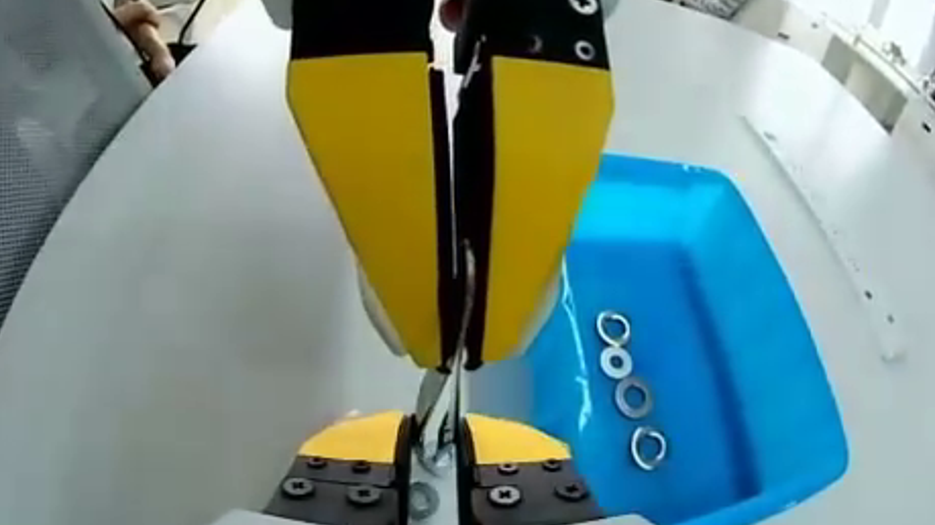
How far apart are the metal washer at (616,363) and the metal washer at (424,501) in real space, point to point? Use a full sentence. The 3D distance between the metal washer at (616,363) and the metal washer at (424,501) comes to 10.1 cm.
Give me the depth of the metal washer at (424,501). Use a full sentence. The metal washer at (424,501) has a depth from the camera of 13.1 cm.
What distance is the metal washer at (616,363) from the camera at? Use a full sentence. In this image, the depth of the metal washer at (616,363) is roughly 17.2 cm.
